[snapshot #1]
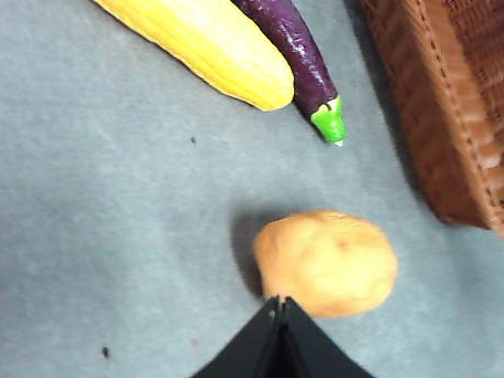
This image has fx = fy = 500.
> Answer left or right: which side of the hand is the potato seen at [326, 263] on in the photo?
right
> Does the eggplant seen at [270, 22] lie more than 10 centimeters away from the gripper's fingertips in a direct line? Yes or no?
yes
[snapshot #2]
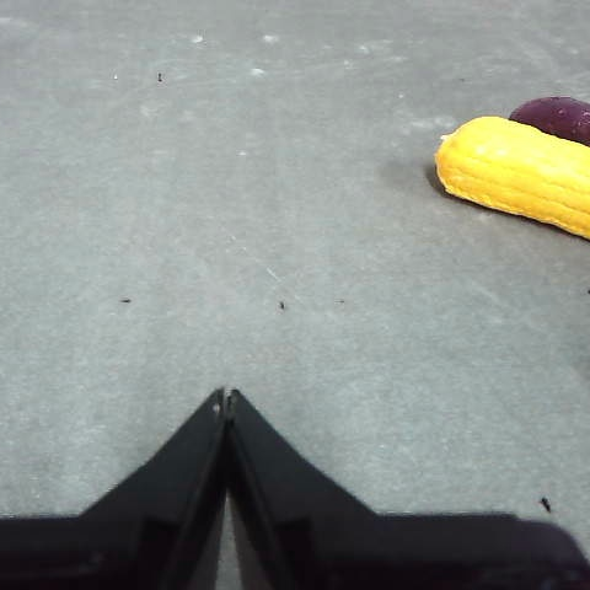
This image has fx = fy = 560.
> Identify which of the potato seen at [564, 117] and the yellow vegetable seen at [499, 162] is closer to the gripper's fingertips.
the yellow vegetable
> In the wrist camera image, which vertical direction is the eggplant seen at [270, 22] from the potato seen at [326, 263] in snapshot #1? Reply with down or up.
up
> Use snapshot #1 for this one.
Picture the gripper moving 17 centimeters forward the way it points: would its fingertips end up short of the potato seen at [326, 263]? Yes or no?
no
